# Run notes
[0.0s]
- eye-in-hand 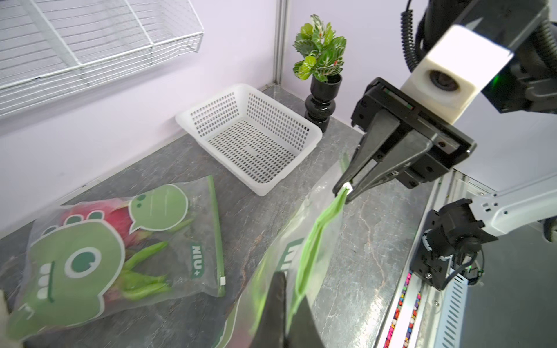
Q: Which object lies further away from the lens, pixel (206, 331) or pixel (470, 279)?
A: Pixel (470, 279)
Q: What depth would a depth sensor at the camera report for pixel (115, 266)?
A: About 33 cm
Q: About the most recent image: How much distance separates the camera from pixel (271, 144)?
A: About 65 cm
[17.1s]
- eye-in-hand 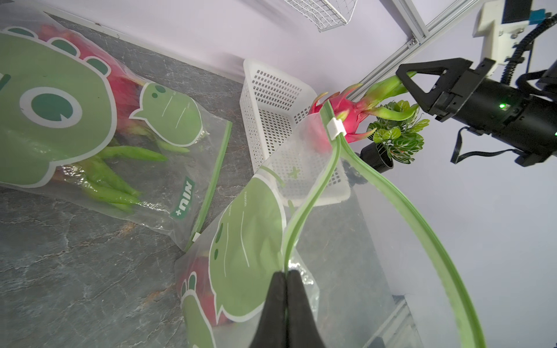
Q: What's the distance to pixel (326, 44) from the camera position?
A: About 60 cm
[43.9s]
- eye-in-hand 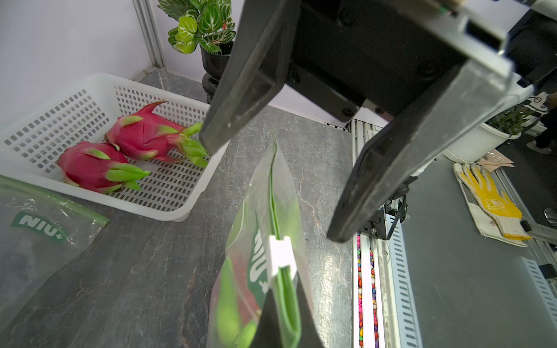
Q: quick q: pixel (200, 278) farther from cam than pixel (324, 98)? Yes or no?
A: Yes
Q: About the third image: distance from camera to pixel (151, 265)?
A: About 35 cm
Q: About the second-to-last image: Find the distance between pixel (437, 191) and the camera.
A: About 60 cm
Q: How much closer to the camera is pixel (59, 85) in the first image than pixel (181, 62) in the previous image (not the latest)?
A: 17 cm
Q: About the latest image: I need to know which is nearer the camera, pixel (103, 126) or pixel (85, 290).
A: Pixel (85, 290)
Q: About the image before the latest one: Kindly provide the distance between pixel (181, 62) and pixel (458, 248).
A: About 89 cm
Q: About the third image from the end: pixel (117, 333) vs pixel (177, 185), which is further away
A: Pixel (177, 185)
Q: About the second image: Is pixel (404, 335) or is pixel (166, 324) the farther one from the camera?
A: Pixel (404, 335)
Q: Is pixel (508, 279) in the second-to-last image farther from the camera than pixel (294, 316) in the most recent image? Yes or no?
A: Yes
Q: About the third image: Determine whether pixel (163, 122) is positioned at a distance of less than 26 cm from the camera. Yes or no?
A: No
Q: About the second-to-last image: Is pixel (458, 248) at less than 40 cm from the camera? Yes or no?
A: No
